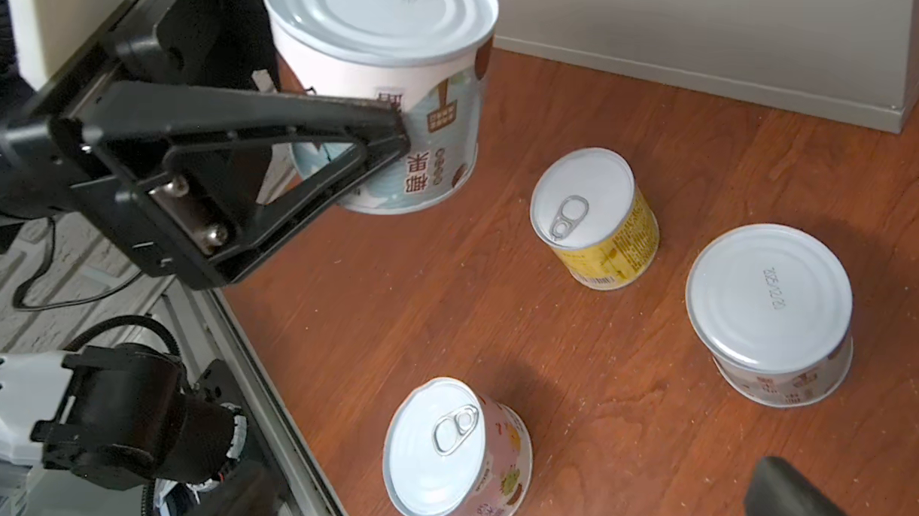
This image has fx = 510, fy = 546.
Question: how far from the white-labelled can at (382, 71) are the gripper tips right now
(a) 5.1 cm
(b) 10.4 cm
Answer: (b) 10.4 cm

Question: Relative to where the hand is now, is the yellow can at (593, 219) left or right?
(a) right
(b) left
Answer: (a) right

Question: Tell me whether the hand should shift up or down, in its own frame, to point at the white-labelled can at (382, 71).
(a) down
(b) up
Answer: (b) up

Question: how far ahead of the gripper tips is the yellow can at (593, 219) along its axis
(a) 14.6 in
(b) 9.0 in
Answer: (b) 9.0 in

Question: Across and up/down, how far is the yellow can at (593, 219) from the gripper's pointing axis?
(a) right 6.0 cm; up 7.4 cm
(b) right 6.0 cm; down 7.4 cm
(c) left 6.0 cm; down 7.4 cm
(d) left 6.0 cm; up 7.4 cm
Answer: (b) right 6.0 cm; down 7.4 cm

